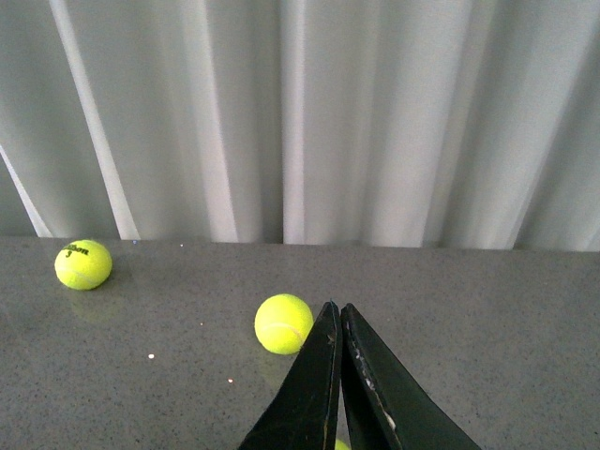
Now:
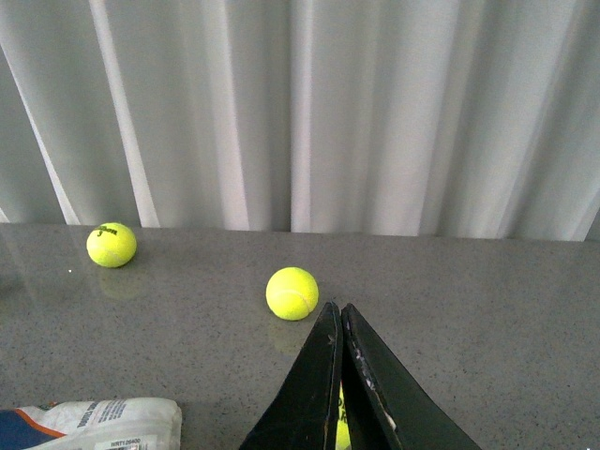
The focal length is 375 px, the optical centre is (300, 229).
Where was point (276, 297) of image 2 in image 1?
[265, 330]
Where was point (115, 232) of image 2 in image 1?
[86, 252]
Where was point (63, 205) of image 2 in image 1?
[32, 217]
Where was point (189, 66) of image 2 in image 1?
[166, 63]
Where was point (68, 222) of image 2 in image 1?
[40, 234]
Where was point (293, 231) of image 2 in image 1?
[286, 242]
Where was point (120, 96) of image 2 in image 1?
[87, 98]
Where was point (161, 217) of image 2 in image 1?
[141, 227]
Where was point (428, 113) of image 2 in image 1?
[435, 116]
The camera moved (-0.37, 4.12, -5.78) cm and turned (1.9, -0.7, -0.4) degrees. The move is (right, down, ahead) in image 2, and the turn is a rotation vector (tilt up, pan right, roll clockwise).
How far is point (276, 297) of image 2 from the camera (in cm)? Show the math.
Same point in image 1: (265, 330)
Lens distortion: small
Without the rotation = (265, 330) rotated by (-1.9, 0.7, 0.4) degrees = (269, 343)
Shift in y = 343 - 297 = 46 px
Pixels from centre = 343 - 229 = 114 px
Depth = (focal length * move down - pixels from centre * move ahead) / shift = (375 * 4.12 - 114 * (-5.78)) / 46 = (1545 - (-658.92)) / 46 = 2203.92 / 46 = 47.9 cm
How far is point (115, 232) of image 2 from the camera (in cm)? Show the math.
Same point in image 1: (86, 252)
Lens distortion: small
Without the rotation = (86, 252) rotated by (-1.9, 0.7, 0.4) degrees = (91, 263)
Shift in y = 263 - 232 = 31 px
Pixels from centre = 263 - 229 = 34 px
Depth = (focal length * move down - pixels from centre * move ahead) / shift = (375 * 4.12 - 34 * (-5.78)) / 31 = (1545 - (-196.52)) / 31 = 1741.52 / 31 = 56.2 cm
